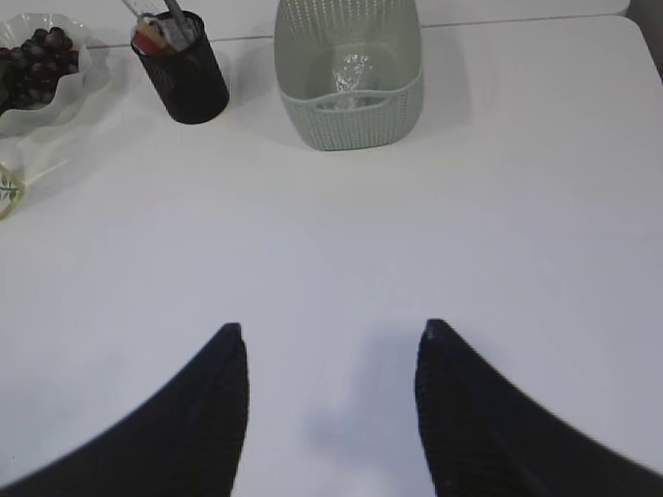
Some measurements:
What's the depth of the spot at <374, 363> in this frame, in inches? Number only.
17.3
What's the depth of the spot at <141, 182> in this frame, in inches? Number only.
23.0
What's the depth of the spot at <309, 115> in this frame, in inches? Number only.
20.1
